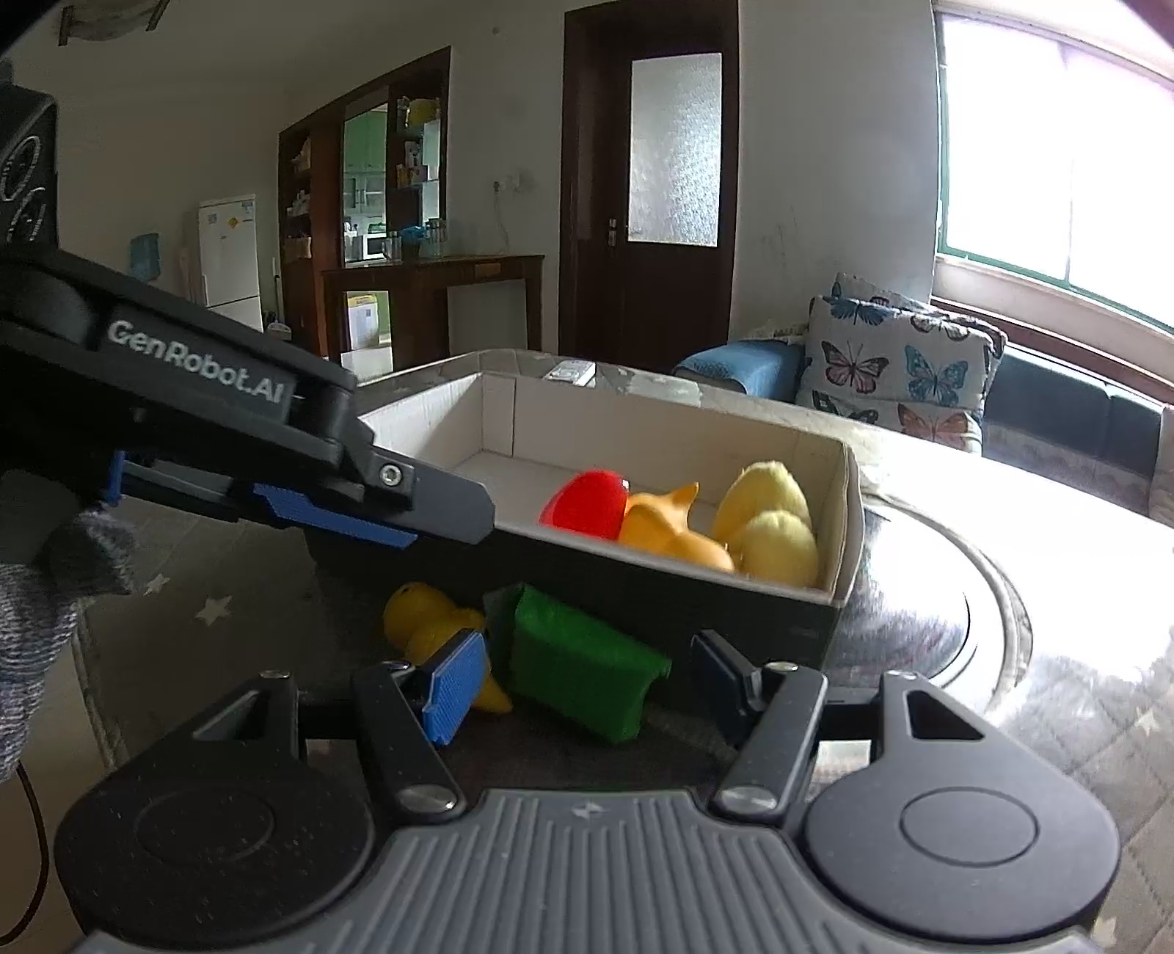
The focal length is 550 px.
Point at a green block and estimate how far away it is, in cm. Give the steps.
Location: (572, 664)
Opposite edges: (513, 633), (643, 701)
Size in the image = √((643 - 513)² + (701 - 633)²) = 147 px
Real size ≈ 5.3 cm
Depth = focal length · real size / size in the image = 550 · 5.3 / 147 = 19.8 cm
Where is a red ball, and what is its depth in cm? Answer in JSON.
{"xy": [588, 505], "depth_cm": 27.3}
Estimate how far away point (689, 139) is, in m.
2.086
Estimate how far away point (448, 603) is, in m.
0.229
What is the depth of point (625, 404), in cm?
37.5
